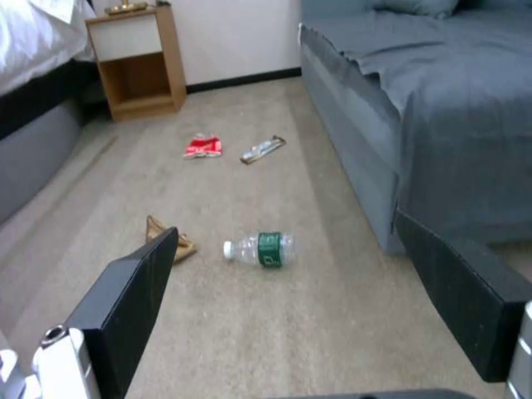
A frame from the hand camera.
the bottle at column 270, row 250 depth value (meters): 0.643
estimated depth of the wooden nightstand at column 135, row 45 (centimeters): 150.8
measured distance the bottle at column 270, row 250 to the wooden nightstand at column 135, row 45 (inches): 53.0
